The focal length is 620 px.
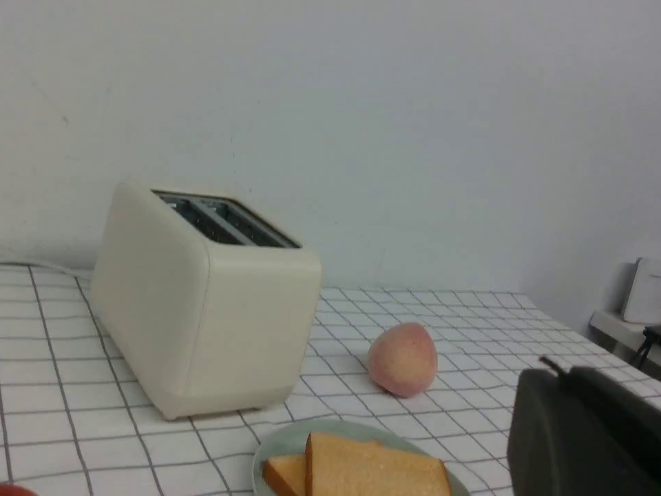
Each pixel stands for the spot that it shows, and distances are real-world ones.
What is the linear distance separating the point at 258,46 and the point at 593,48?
59.7cm

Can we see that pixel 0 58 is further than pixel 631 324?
No

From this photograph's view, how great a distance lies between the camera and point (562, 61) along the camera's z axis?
3.370 feet

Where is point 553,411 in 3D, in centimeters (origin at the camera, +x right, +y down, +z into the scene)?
(3.5, 2.6, 9.8)

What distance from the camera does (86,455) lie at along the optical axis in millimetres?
461

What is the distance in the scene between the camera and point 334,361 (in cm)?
74.9

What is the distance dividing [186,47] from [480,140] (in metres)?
0.50

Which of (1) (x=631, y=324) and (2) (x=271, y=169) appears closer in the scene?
(2) (x=271, y=169)

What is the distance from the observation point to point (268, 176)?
0.85 m

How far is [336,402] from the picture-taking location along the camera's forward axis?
652 millimetres

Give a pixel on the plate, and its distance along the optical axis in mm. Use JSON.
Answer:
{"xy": [279, 448], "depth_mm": 524}

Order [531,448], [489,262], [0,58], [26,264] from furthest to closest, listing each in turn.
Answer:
[489,262] → [26,264] → [0,58] → [531,448]

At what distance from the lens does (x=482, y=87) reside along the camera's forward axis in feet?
3.18

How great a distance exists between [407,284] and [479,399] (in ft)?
1.09

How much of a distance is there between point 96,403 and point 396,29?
61.4 cm

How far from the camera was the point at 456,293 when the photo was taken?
1.12m

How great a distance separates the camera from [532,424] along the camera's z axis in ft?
0.34

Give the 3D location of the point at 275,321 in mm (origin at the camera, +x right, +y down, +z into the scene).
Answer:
(-46, 61, 516)
